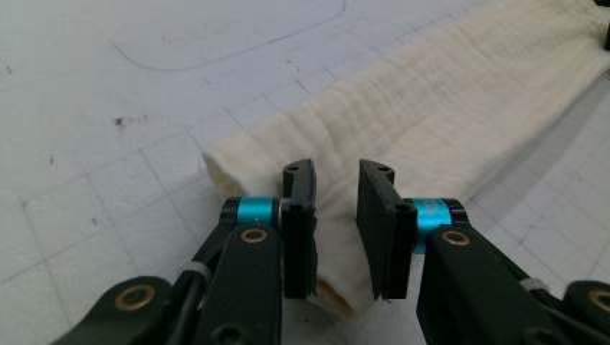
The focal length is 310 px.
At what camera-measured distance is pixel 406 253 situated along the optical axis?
7.4 centimetres

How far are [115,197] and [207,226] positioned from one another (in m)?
0.035

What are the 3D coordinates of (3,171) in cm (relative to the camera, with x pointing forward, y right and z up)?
(10.9, -10.6, 0.0)

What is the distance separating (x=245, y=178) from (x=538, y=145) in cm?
15.1

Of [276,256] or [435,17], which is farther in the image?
[435,17]

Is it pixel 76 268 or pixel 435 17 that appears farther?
pixel 435 17

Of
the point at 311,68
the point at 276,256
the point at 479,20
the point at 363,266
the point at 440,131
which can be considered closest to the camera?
the point at 276,256

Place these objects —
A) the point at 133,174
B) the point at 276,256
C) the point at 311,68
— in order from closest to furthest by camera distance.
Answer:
the point at 276,256, the point at 133,174, the point at 311,68

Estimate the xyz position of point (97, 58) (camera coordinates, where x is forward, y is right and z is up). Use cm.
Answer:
(14.7, -9.9, 5.4)

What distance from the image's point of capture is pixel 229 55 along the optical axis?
0.530ft

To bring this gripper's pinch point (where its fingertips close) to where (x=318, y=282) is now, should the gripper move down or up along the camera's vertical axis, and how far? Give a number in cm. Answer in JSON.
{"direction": "down", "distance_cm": 2.3}

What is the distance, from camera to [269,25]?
182 millimetres

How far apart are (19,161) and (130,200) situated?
0.143ft

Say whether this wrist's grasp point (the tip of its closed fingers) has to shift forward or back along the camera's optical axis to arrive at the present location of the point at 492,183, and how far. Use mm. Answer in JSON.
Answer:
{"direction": "forward", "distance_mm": 21}

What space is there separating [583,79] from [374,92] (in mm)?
142

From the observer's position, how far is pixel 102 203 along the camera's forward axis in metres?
0.108

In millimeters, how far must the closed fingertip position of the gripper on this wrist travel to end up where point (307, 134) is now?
24

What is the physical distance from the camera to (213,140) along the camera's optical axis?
5.13 inches

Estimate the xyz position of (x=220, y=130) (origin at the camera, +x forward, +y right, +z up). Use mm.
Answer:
(134, -36, 18)

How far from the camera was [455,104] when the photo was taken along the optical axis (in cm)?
16.1

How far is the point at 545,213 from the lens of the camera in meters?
0.135

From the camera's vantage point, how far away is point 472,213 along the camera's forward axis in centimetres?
11.9

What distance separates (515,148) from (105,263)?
0.559ft

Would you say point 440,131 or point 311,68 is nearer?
point 440,131

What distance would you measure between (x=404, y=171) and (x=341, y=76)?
0.231 feet

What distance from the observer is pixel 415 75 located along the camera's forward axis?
0.164 metres

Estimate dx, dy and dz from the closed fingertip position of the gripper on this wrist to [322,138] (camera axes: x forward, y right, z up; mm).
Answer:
(5, -3, 20)
